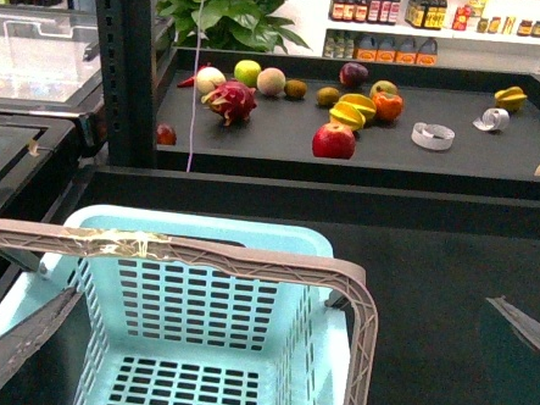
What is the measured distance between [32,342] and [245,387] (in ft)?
1.83

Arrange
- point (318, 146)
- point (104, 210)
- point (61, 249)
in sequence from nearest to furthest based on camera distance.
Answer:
point (61, 249) → point (104, 210) → point (318, 146)

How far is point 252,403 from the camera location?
0.58 m

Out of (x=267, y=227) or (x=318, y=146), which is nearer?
(x=267, y=227)

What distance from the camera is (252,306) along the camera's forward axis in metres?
0.59

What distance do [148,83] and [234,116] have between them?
45.0 centimetres

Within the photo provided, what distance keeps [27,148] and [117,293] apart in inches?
12.62

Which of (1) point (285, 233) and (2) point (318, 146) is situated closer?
(1) point (285, 233)

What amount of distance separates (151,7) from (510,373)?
0.80 metres

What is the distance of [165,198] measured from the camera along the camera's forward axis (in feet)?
2.94

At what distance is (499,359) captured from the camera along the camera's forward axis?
0.10m

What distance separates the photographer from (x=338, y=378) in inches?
14.71

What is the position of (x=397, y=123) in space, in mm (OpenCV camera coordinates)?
(362, -223, 1421)

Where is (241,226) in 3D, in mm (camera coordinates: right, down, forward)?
(-33, 28, 563)

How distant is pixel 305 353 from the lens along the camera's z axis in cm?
47.4

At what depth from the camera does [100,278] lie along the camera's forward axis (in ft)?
1.78

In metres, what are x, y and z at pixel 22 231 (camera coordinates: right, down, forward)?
(-0.164, 0.019, 0.309)

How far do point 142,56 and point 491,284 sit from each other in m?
0.69

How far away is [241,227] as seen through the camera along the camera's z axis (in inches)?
22.08

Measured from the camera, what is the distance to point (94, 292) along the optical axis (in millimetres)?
539

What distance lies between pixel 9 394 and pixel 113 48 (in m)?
0.79

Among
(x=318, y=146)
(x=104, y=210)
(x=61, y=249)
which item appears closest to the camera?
(x=61, y=249)

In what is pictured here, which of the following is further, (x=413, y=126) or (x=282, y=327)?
(x=413, y=126)
